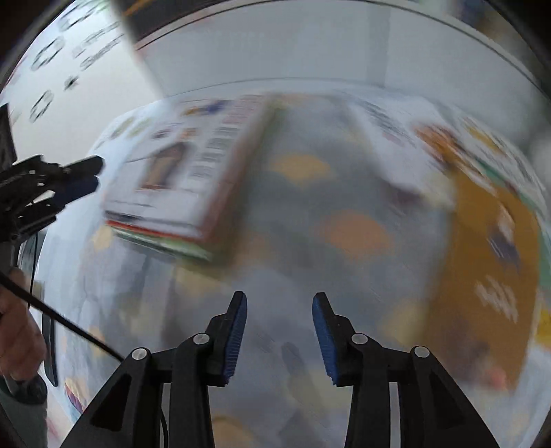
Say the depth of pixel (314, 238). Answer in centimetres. Around 17.8 cm
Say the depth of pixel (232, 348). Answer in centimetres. Around 8.2 cm
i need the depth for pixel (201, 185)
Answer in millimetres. Around 178 mm
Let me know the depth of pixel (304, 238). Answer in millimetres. Around 180 mm
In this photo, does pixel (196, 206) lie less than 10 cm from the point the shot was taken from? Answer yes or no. No
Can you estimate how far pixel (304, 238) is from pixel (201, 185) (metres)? Around 0.102 m
